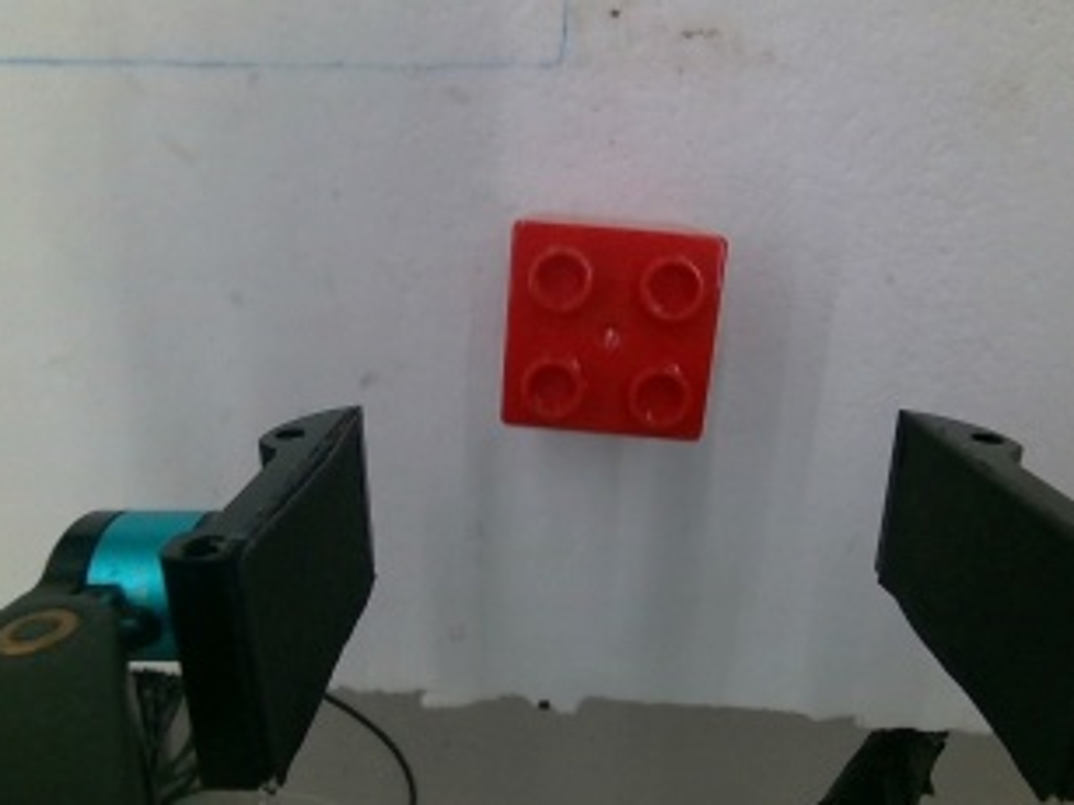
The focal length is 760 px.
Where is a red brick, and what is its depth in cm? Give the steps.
Pixel: (613, 327)
Endpoints: (509, 322), (714, 338)
Size in pixels = sqrt((714 - 509)**2 + (338 - 322)**2) = 206 px
True size ~ 3.0 cm
Depth = focal length * true size / size in pixels = 760 * 3.0 / 206 = 11.1 cm
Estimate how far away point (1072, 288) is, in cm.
14.5
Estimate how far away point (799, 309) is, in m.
0.147
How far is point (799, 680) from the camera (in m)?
0.169
